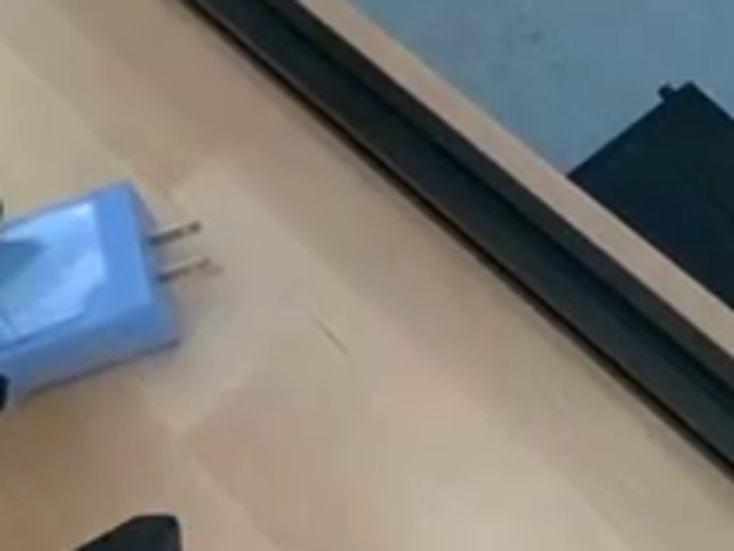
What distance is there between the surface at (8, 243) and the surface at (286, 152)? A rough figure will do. Roughly 9 cm.
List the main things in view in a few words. plug adapter, wooden tabletop, black strip, dark object, gripper tips
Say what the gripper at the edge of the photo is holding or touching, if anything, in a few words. a blue plug adapter
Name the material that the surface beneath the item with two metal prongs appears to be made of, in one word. wood
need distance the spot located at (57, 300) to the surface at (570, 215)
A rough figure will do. approx 15 cm
